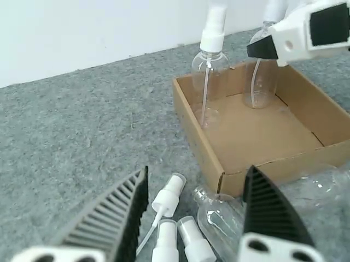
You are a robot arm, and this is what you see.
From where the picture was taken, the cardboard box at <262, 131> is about 29.6 centimetres away.
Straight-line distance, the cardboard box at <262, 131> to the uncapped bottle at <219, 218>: 12.8 centimetres.
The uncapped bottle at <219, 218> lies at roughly 21.9 centimetres from the camera.
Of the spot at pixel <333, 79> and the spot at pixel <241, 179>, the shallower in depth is the spot at pixel <241, 179>.
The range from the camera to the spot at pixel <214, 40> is 22.8 centimetres.
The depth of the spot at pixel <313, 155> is 23.4 centimetres.
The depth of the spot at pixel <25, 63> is 39.9 centimetres.
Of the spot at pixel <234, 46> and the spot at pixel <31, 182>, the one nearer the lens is the spot at pixel <31, 182>.
